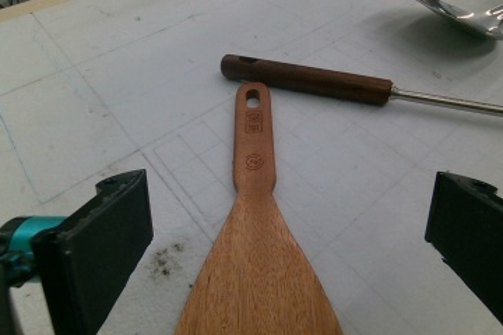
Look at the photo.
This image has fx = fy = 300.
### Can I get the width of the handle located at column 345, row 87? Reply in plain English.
Around 1.8 cm, I'd say.

